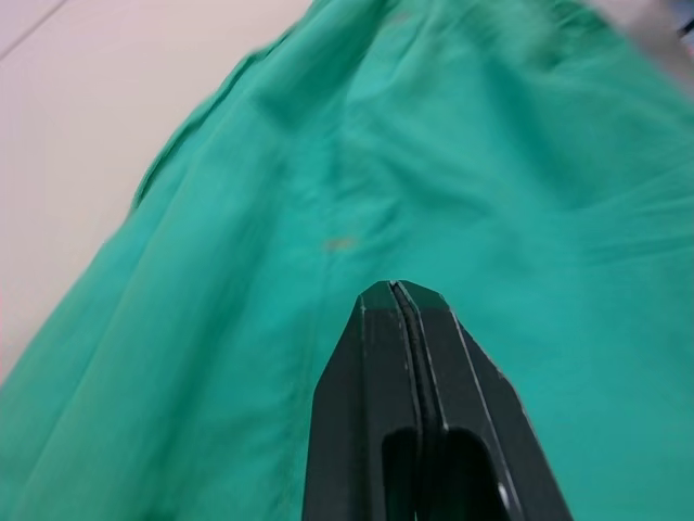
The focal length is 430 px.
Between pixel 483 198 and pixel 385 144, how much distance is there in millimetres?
36

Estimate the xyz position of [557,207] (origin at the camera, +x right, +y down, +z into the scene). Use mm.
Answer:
(71, -17, 143)

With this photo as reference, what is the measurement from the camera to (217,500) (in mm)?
92

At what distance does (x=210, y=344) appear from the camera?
0.10m

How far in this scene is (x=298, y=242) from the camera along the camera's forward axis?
0.408ft

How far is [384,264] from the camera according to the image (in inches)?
4.86

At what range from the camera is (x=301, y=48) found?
158mm

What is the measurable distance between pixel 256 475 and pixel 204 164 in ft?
0.28

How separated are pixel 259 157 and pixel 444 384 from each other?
0.318 ft

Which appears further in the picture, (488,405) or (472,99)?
(472,99)

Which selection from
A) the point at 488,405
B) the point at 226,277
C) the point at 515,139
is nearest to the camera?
the point at 488,405

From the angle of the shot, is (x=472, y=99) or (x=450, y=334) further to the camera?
(x=472, y=99)

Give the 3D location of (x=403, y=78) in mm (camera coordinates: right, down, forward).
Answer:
(22, -67, 160)

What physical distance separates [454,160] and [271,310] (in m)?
0.08

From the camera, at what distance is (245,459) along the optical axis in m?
0.10

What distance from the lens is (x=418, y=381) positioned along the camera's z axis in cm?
6.0

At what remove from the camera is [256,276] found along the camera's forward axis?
11.7cm

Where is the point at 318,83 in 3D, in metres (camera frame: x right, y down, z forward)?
(-0.010, -0.064, 0.156)

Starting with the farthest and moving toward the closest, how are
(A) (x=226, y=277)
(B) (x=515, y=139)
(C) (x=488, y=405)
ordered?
(B) (x=515, y=139) → (A) (x=226, y=277) → (C) (x=488, y=405)

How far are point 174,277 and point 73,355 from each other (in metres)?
0.03

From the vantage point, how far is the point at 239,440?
0.319 feet

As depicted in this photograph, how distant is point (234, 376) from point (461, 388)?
2.38 inches

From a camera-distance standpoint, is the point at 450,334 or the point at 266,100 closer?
the point at 450,334
